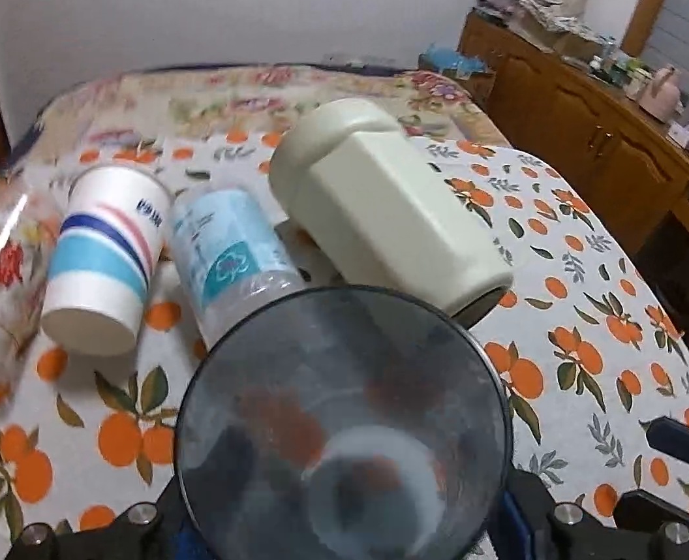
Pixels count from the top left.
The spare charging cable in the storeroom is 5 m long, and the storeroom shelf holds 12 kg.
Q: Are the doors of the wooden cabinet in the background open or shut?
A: They look shut.
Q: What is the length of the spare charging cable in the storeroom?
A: 5 m
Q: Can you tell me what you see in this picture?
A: I see a clear, dark-tinted round container held up close by my gripper, with a striped paper cup, a plastic bottle with a blue label and a pale cream container on a cloth with an orange fruit pattern, and a wooden cabinet behind.
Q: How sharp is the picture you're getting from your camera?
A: Slightly soft and blurry.
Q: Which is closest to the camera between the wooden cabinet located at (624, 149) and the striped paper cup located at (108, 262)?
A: striped paper cup
